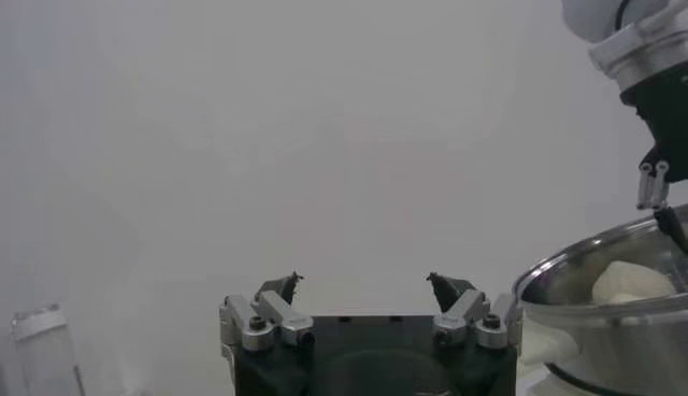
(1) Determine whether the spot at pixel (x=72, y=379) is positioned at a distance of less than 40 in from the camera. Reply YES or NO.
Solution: YES.
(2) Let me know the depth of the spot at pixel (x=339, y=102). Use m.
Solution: 0.669 m.
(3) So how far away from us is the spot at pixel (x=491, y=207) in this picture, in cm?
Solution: 67.4 cm.
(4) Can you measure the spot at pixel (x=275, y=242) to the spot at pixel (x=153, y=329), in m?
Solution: 0.281 m.
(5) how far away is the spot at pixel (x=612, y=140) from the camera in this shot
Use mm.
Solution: 677 mm.
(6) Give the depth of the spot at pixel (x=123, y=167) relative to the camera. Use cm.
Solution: 66.8 cm.
